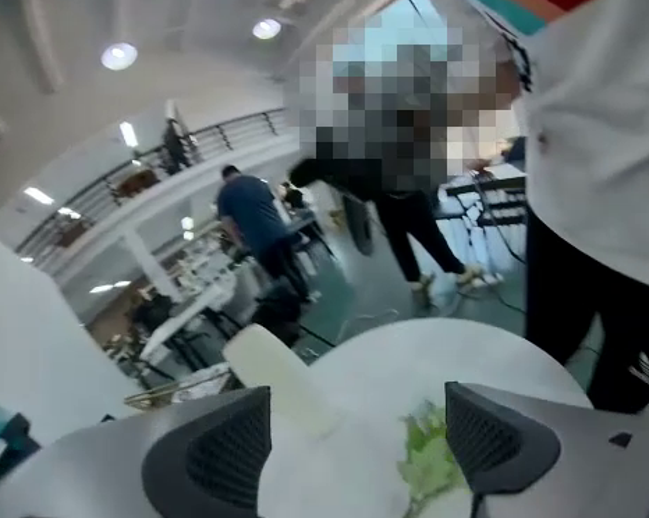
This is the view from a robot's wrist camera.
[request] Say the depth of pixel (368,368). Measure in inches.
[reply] 13.6
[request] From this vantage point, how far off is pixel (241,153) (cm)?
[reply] 467.2
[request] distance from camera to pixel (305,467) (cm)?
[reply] 23.6
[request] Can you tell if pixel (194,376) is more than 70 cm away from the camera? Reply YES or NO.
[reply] YES.
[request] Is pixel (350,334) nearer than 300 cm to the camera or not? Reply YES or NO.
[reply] YES.
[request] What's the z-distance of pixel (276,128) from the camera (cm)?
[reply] 556.1
